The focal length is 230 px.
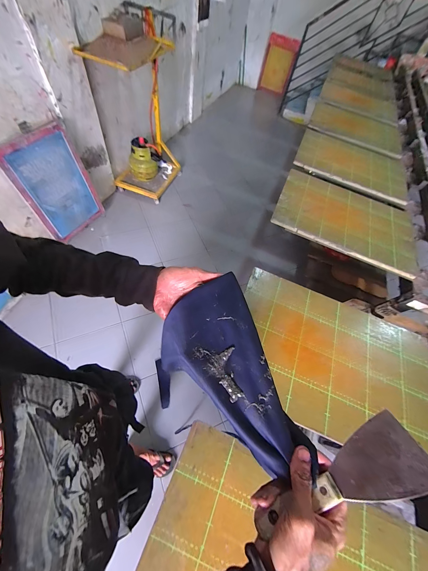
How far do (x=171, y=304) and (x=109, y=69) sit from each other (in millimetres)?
1999

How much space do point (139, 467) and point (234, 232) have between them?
177.2cm

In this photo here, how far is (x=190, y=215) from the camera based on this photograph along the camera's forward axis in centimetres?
208.2

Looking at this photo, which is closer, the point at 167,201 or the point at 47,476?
the point at 47,476

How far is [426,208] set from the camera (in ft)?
3.444

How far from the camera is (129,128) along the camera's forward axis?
76.49 inches

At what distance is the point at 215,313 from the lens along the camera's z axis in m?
0.343

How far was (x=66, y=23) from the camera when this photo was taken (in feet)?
3.724

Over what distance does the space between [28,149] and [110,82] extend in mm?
842

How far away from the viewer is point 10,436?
210 millimetres

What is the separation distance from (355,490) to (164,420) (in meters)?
1.249

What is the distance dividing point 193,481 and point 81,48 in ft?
6.527

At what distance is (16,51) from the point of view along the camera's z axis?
106.0cm

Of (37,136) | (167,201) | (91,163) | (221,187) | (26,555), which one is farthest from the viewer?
(221,187)

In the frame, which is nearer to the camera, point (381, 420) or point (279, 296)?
point (381, 420)

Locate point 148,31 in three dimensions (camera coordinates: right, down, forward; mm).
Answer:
(-416, -1607, 1436)

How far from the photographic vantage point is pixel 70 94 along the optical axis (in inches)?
52.37

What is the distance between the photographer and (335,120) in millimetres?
1350

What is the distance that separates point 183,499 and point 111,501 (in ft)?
0.512

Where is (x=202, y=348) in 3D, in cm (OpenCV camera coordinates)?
(-1.6, 8.9, 32.2)

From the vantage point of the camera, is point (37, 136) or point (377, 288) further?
point (377, 288)

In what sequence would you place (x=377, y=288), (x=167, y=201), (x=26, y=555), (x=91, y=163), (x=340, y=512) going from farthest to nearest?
(x=167, y=201) → (x=91, y=163) → (x=377, y=288) → (x=340, y=512) → (x=26, y=555)

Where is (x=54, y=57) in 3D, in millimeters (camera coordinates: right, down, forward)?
(-828, -1186, 1181)
